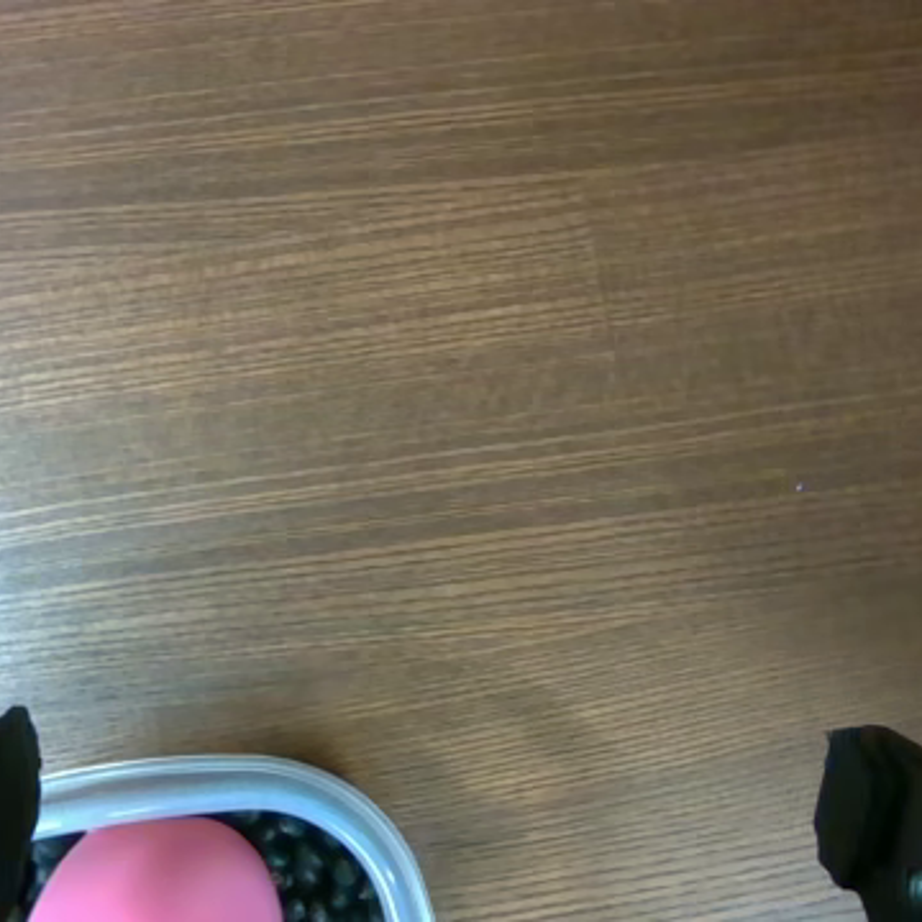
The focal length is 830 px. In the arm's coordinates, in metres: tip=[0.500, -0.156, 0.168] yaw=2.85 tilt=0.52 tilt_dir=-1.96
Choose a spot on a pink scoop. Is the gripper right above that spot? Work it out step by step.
Pink scoop: at (162, 869)
Spot straight below the gripper: (412, 613)
Gap right in the image ≈ -0.061 m
Gap up in the image ≈ -0.056 m
Image right, in the arm's axes = (cos(yaw), sin(yaw)) = (cos(2.85), sin(2.85)) = (-0.958, 0.287)
Image up, in the arm's axes = (-sin(yaw), cos(yaw)) = (-0.287, -0.958)
Move = gap right · image right + gap up · image up = -0.061 · (-0.958, 0.287) + (-0.056) · (-0.287, -0.958) = (0.075, 0.036) m
Target = tip + move = (0.500, -0.156) + (0.075, 0.036) = (0.575, -0.120) m
Distance to move = √(0.075² + 0.036²) = 0.083 m
Lined up (within 0.02 m)? 0.083 ≥ 0.02, so no
